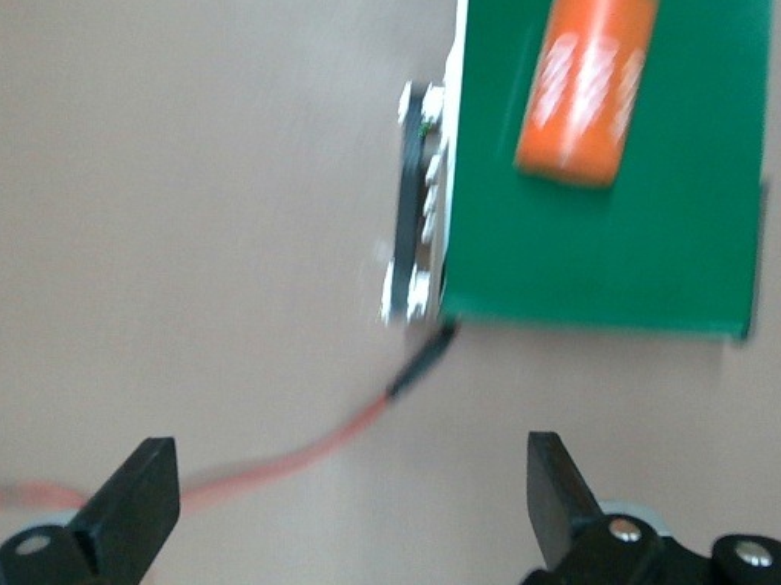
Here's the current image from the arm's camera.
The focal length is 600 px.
Is the orange cylinder located at (x=601, y=17) leftwards compared to the claw? Return JSON. -> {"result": false}
Tell me the along-axis distance from the gripper's tips to the orange cylinder located at (x=601, y=17). Use cm. Return JSON. -> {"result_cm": 11.1}
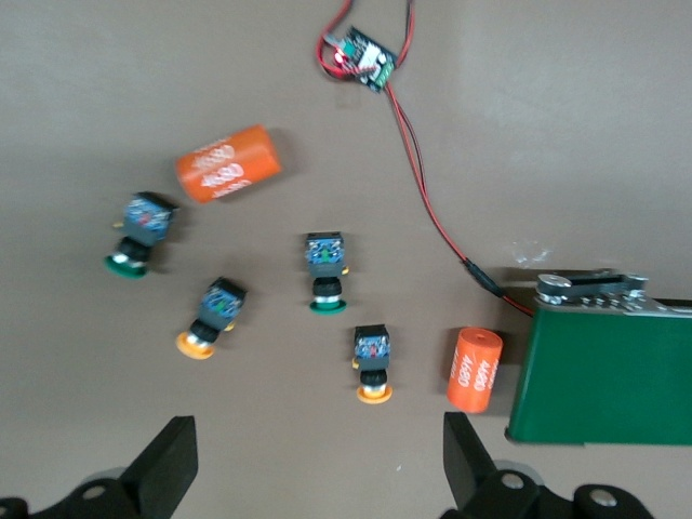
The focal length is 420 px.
Is the orange cylinder located at (x=239, y=161) leftwards compared to the claw? Return JSON. -> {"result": true}
Tell me the along-axis distance from the gripper's tips to the orange cylinder located at (x=239, y=161). Use cm. Return JSON. -> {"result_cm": 20.3}
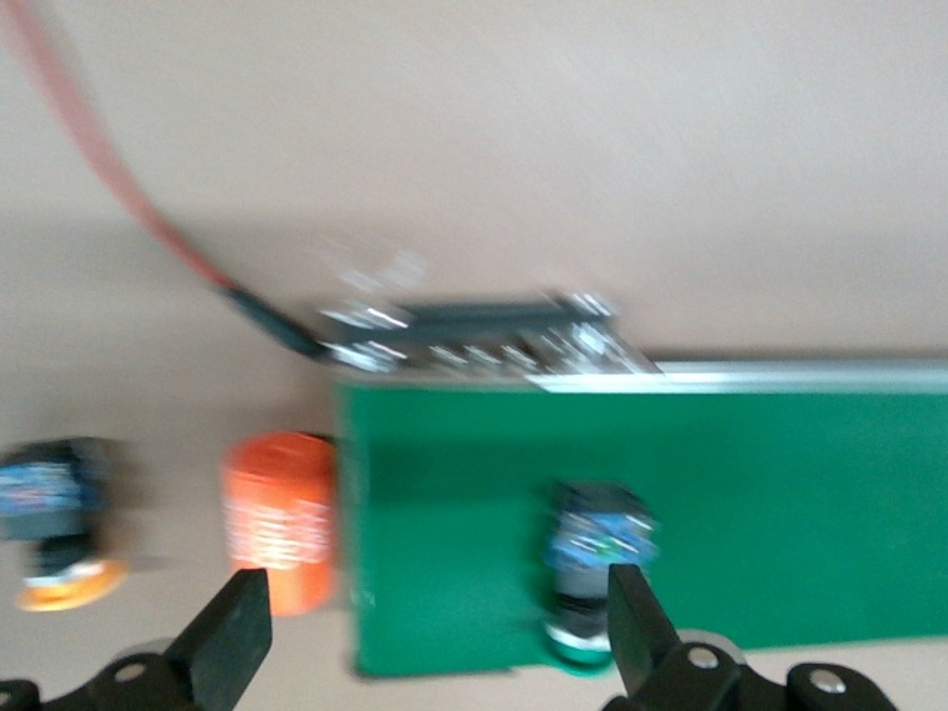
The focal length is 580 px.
Is the orange cylinder located at (x=277, y=473) leftwards compared to the claw? Return JSON. -> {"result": true}
Tell me the along-axis distance from the gripper's tips to the orange cylinder located at (x=277, y=473). Use cm. Return JSON. -> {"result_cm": 10.3}
